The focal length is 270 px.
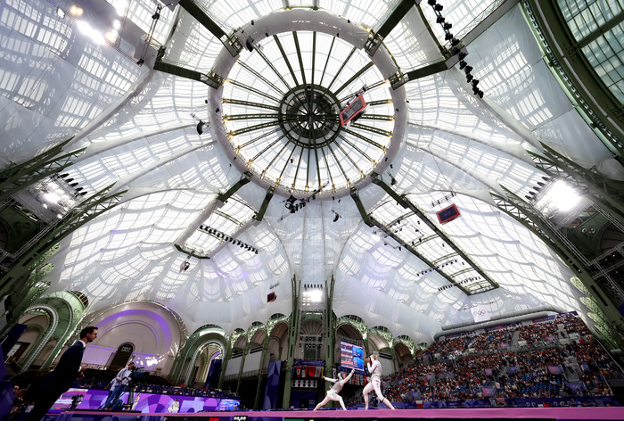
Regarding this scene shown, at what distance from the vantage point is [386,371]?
40250 mm

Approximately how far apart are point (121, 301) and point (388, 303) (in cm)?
3853

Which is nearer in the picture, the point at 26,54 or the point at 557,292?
the point at 26,54

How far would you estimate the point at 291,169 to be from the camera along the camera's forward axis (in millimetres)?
29734

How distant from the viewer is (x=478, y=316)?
4412 centimetres

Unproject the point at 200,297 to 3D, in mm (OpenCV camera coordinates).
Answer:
(-17419, 13533, 42531)

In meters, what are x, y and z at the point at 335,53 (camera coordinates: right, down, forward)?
(1.90, -12.59, 21.98)

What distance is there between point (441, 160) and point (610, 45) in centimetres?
1297

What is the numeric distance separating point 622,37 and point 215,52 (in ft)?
74.0

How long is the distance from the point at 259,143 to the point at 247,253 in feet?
56.0

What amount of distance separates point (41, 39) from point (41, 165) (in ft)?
26.2

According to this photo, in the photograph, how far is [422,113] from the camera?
2284 cm

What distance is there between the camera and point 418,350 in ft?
144

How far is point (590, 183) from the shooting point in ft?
52.6

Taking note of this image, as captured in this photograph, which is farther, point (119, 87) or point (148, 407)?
point (148, 407)

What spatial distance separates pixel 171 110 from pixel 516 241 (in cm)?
3548

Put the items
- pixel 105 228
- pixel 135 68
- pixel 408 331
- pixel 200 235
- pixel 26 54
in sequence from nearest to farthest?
pixel 26 54 → pixel 135 68 → pixel 105 228 → pixel 200 235 → pixel 408 331

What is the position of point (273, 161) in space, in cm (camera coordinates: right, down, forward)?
(-411, -516, 2898)

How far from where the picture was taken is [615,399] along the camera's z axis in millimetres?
17359

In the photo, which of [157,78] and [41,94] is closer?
[41,94]

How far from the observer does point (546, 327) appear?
3588 centimetres

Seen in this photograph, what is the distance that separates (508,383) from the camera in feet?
91.7

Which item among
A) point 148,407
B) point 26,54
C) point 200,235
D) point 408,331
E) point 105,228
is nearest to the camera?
point 26,54
